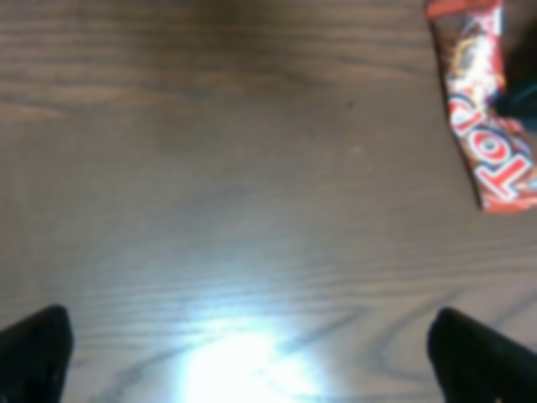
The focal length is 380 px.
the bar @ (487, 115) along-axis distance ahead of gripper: 22.6 cm
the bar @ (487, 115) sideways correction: 19.2 cm to the right
